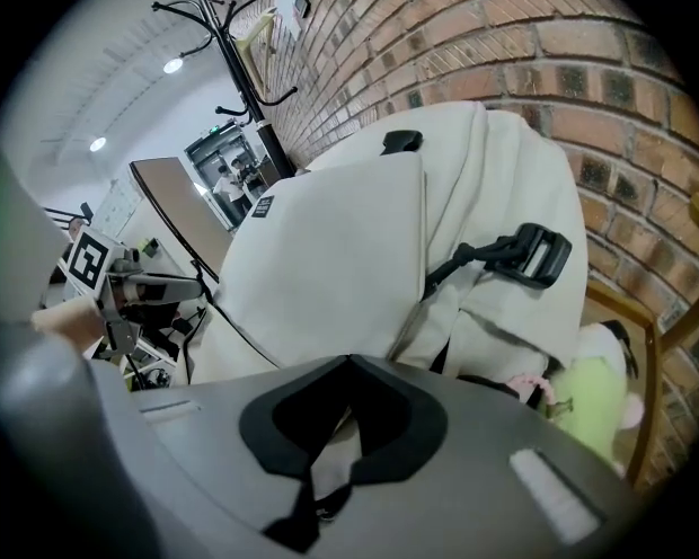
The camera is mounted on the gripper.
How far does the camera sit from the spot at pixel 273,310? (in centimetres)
13.7 centimetres
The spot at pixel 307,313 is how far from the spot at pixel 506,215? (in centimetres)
14.3 centimetres
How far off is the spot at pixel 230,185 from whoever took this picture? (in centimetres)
296.9 centimetres
